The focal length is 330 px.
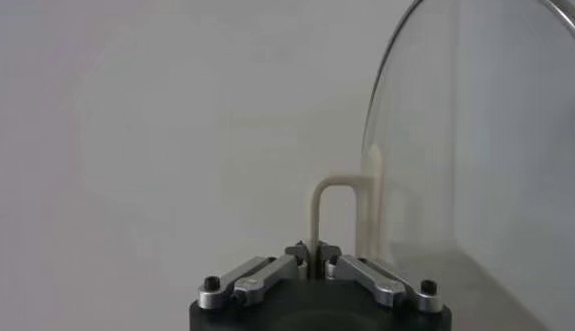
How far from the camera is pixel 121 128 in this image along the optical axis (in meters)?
0.584

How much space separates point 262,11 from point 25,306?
0.730m

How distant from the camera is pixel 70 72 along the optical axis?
0.570 meters

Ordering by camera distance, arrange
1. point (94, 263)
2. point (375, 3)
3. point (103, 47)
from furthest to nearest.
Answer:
point (94, 263)
point (103, 47)
point (375, 3)

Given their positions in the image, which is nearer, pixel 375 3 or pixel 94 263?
pixel 375 3

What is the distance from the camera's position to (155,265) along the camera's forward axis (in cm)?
63.1

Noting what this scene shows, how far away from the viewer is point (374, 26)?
0.515 meters

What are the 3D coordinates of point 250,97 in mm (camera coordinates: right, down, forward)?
(-61, -114, 555)

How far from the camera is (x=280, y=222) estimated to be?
592 millimetres

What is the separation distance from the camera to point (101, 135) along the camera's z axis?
0.589m

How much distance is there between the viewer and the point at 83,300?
2.160ft

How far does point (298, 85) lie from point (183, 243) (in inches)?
14.02

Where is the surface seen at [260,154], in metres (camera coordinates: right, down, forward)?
(-0.046, -0.019, 0.572)

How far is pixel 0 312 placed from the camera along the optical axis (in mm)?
674

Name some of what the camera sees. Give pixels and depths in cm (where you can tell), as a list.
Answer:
- cover (497, 161)
- handle (330, 207): 57.8 cm

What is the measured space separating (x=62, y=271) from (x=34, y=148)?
0.242 m

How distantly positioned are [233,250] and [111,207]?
239 millimetres

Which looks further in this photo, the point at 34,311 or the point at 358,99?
the point at 34,311
